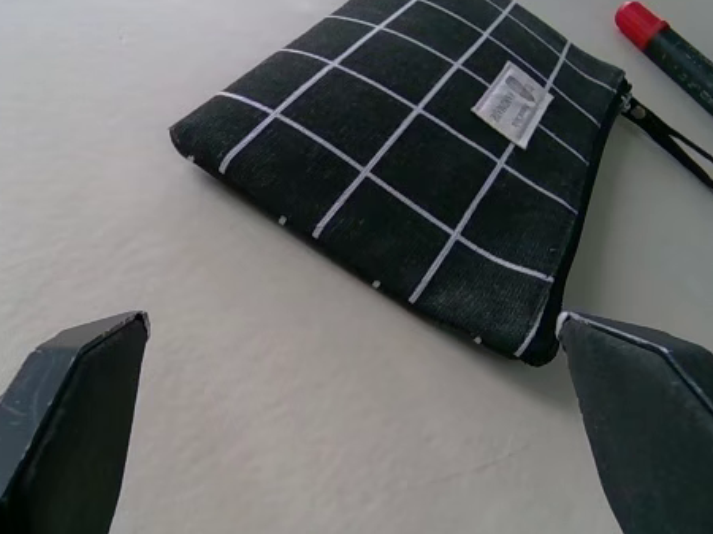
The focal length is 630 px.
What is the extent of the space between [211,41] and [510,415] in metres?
0.176

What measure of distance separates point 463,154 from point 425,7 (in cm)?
9.1

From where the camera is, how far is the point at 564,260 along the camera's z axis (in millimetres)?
221

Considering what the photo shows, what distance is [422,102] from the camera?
0.805 ft

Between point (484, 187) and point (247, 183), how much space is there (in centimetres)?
8.6

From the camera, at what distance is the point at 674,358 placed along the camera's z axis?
0.258 ft

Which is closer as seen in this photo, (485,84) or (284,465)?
(284,465)

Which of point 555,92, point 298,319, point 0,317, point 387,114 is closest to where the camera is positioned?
point 0,317

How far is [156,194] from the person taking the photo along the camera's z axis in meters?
0.190

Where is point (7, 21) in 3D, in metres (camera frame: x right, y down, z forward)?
(-0.119, -0.084, 0.211)

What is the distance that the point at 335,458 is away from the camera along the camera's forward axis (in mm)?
158

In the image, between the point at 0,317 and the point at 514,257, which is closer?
the point at 0,317

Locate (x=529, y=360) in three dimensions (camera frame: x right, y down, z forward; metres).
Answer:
(0.052, 0.028, 0.194)

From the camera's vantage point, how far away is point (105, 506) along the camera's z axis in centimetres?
7.8

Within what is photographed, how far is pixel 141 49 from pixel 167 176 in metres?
0.061

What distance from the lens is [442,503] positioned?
161 mm

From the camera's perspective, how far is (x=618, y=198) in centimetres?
28.9

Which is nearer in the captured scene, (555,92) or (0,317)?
(0,317)

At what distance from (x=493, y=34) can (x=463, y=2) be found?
23 mm

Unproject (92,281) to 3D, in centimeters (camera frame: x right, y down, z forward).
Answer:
(-7.0, 0.4, 16.4)

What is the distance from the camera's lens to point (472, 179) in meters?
0.231

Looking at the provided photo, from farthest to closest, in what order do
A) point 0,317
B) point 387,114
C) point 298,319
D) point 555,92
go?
point 555,92, point 387,114, point 298,319, point 0,317

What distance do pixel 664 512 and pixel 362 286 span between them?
0.429 ft
